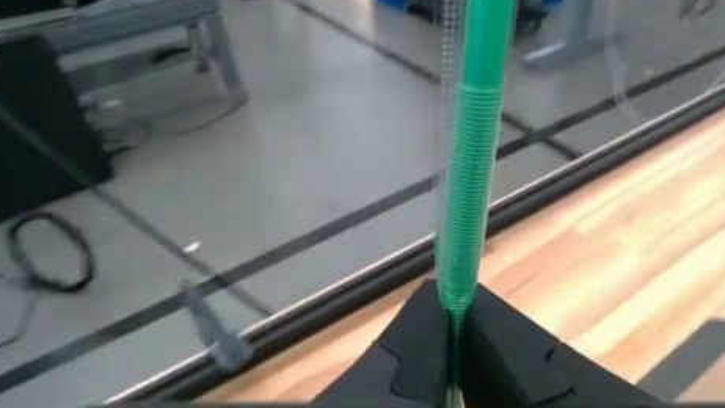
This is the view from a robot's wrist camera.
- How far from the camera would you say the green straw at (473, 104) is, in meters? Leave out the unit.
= 0.07
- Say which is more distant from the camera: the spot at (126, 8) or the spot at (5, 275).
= spot at (126, 8)
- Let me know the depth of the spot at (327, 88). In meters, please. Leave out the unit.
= 2.84
